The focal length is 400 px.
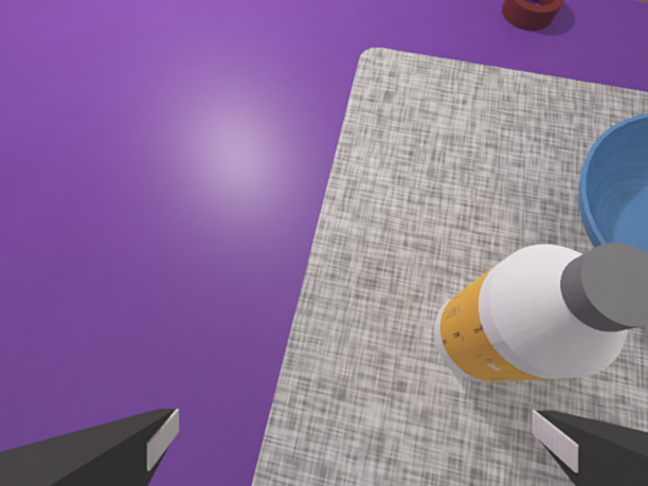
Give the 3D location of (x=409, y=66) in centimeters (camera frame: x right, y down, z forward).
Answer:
(7.5, -15.5, 34.9)

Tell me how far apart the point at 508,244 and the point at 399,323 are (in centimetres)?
10.2

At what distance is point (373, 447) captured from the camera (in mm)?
244

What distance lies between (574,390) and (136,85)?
0.41 metres

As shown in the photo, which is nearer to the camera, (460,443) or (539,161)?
(460,443)

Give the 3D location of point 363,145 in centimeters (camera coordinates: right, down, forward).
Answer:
(3.2, -7.9, 32.0)

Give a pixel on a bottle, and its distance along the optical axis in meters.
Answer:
(549, 313), 0.156 meters

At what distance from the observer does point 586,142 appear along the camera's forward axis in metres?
0.32

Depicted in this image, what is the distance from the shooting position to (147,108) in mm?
334

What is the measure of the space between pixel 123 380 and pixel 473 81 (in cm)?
35.8

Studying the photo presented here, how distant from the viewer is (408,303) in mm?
275

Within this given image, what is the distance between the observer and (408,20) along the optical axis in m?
0.37

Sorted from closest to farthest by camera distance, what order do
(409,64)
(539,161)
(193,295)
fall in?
(193,295) < (539,161) < (409,64)

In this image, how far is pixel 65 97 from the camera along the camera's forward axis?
338 millimetres

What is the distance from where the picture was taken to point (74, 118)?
0.33 meters

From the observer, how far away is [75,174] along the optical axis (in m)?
0.31

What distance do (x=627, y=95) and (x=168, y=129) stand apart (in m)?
0.39

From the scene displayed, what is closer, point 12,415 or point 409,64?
point 12,415
